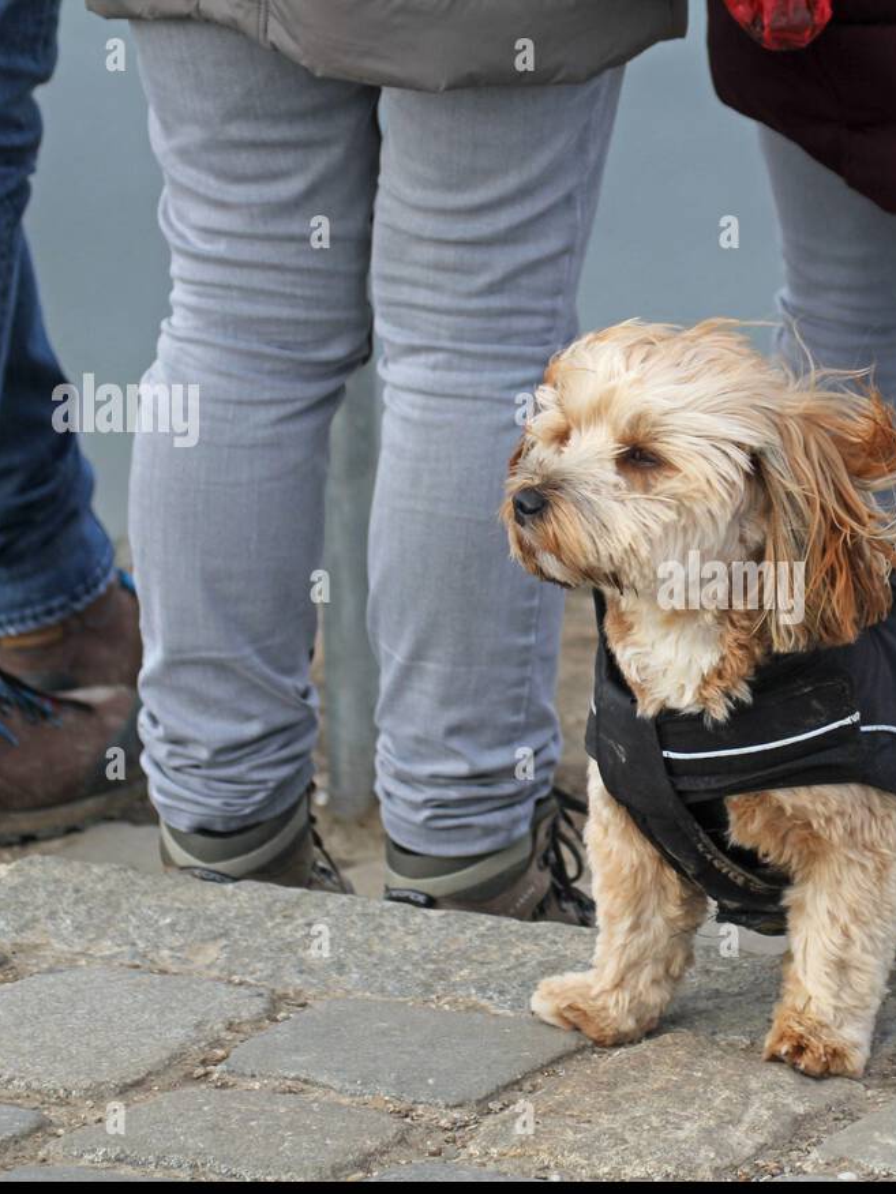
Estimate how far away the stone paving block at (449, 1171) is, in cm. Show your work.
Endpoints: (366, 1177), (533, 1177)
Physical size: about 17.1 cm
Size in the image = 533 - 366 = 167 px
Focal length: about 2080 px
Depth = focal length * physical size / size in the image = 2080 * 17.1 / 167 = 213.0 cm
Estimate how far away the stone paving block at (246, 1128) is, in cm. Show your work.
Endpoints: (86, 1128), (389, 1148)
Physical size: about 32.1 cm
Size in the image = sqrt((389 - 86)^2 + (1148 - 1128)^2) = 304 px
Depth = focal length * physical size / size in the image = 2080 * 32.1 / 304 = 219.6 cm
